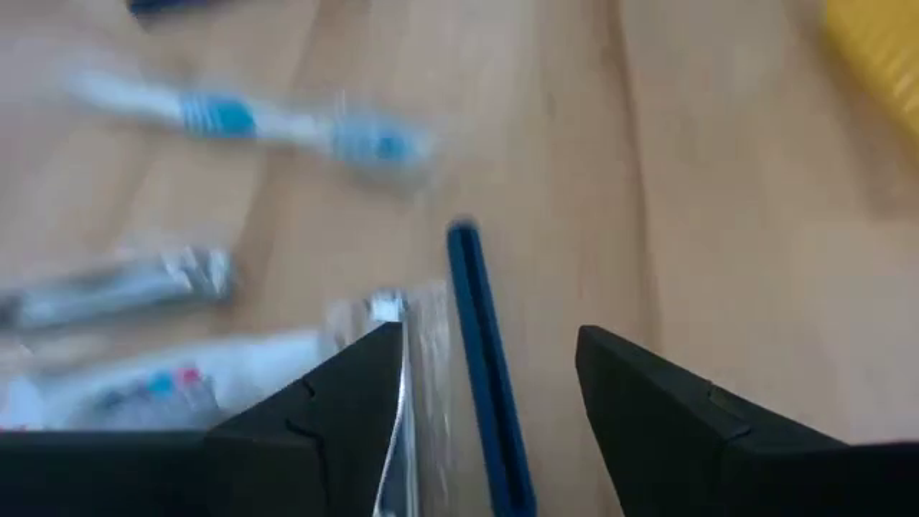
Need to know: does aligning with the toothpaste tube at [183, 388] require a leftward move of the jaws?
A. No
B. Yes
B. Yes
